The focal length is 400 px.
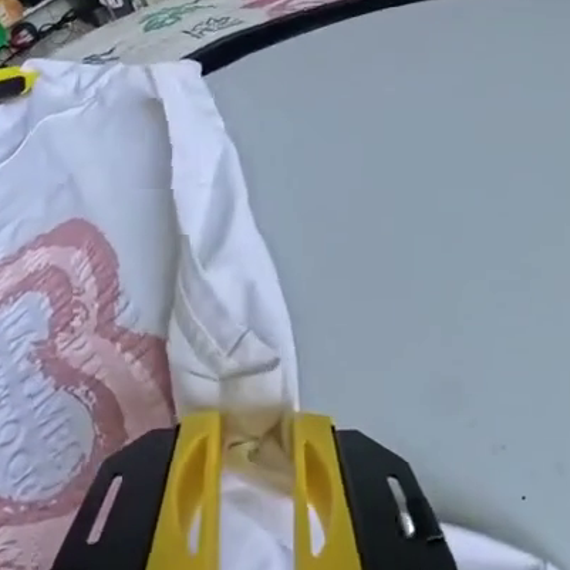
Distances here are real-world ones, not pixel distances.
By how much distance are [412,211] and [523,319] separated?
11.9 cm

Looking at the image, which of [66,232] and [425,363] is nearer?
[425,363]

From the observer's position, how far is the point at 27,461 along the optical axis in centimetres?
24.7

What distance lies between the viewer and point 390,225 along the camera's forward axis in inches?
12.43

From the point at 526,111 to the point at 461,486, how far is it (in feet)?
1.351

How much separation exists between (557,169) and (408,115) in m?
0.153

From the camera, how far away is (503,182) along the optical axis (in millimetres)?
339

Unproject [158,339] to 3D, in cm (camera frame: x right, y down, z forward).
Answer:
(-9.3, 3.6, 28.5)

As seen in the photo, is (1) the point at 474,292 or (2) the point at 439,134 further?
(2) the point at 439,134

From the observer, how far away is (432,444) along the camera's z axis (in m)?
0.219

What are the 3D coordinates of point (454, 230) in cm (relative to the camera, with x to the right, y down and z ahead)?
(12.9, -4.8, 30.6)

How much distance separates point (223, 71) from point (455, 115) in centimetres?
26.1

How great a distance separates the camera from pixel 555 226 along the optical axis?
31.0 centimetres

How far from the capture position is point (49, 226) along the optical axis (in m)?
0.375

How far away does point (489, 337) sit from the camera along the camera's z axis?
253 millimetres

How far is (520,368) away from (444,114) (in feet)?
0.924

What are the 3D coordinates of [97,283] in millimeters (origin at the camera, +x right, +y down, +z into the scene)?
(-156, -8, 322)

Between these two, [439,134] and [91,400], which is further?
[439,134]

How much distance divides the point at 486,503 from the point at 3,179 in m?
0.601

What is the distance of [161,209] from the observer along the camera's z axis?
358 millimetres

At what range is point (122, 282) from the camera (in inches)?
12.55
